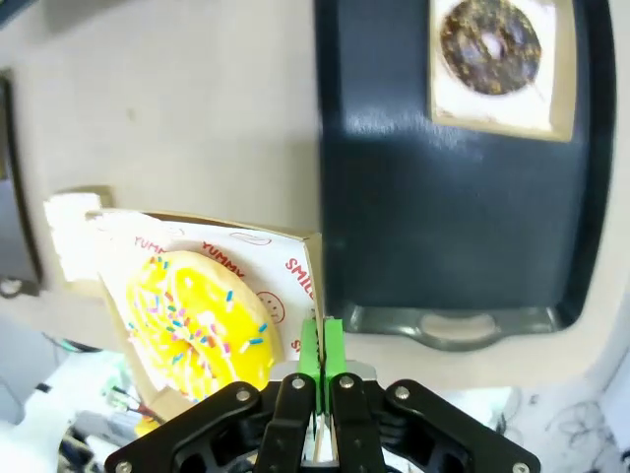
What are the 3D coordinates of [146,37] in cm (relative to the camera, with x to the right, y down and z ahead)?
(-18.6, -22.1, 30.7)

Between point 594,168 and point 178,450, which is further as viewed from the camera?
point 594,168

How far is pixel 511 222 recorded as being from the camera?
0.317 m

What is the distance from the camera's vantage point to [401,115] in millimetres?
301

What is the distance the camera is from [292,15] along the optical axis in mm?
282

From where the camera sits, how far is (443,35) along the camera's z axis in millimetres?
235

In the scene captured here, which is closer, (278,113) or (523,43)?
(523,43)

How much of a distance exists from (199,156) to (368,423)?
1.084 feet

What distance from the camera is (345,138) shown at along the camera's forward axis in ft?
1.040

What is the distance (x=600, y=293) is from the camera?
0.327m

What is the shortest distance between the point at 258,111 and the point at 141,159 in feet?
0.495

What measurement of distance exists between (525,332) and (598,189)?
0.170 m

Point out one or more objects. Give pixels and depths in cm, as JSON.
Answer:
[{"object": "paper liner", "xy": [260, 261], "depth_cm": 13.6}]

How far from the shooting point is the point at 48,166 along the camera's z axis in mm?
388

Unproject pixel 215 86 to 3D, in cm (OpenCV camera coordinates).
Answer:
(-10.3, -15.6, 31.9)

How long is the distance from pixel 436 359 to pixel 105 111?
48.6cm

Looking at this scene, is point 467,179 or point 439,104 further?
point 467,179

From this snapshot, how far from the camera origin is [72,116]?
355 millimetres
